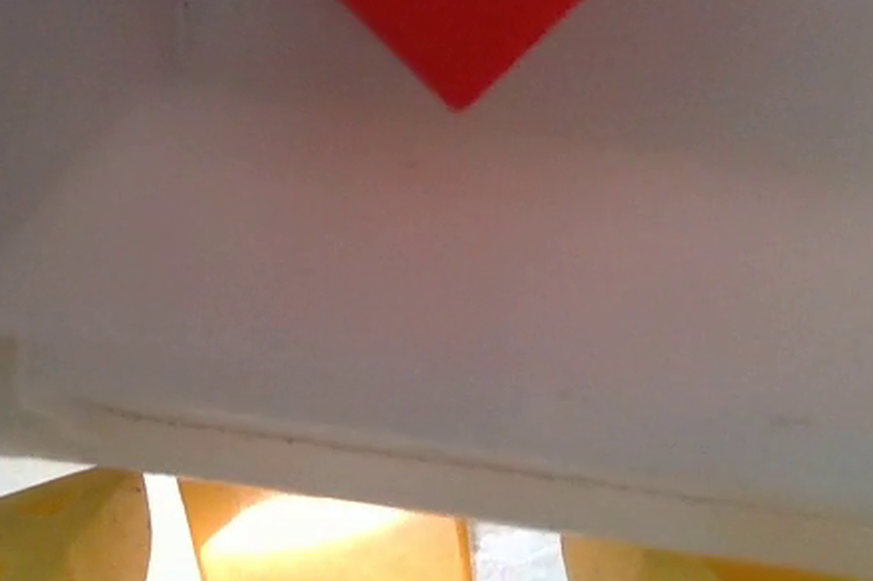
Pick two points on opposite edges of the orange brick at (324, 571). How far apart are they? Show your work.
True size: about 3.2 cm
Edges: (199, 569), (475, 575)
Apparent size = sqrt((475 - 199)^2 + (575 - 569)^2) = 276 px
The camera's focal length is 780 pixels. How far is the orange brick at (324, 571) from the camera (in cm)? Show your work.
Distance from the camera = focal length * true size / apparent size = 780 * 3.2 / 276 = 9.0 cm
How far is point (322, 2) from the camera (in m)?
0.081
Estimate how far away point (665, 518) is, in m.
0.056
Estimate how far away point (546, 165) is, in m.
0.081
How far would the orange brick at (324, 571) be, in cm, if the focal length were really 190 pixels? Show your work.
Distance from the camera = focal length * true size / apparent size = 190 * 3.2 / 276 = 2.2 cm
